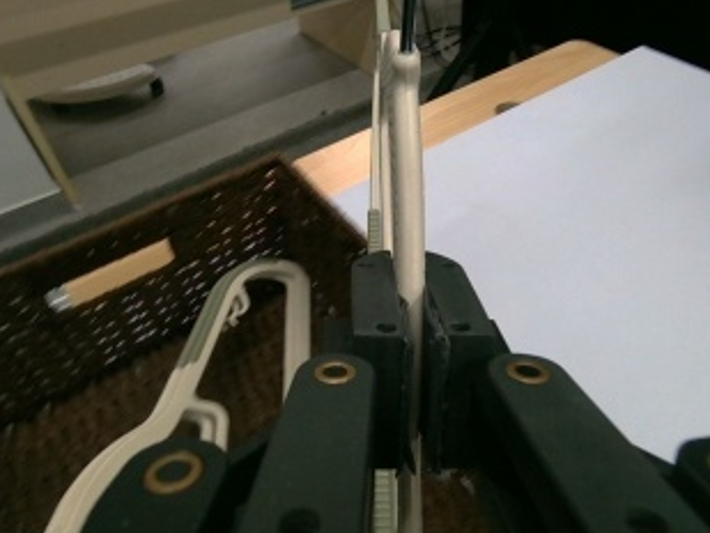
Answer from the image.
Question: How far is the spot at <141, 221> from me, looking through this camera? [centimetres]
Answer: About 30.5 centimetres from the camera.

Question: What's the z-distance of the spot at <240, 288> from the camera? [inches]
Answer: Approximately 13.8 inches.

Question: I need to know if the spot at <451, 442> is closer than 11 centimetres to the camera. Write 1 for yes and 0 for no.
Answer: 1

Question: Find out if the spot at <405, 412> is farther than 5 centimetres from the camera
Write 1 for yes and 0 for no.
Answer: 1

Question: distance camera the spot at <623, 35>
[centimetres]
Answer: Its depth is about 126.2 centimetres.

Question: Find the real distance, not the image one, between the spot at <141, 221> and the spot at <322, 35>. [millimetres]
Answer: Around 1970 millimetres, point to point.

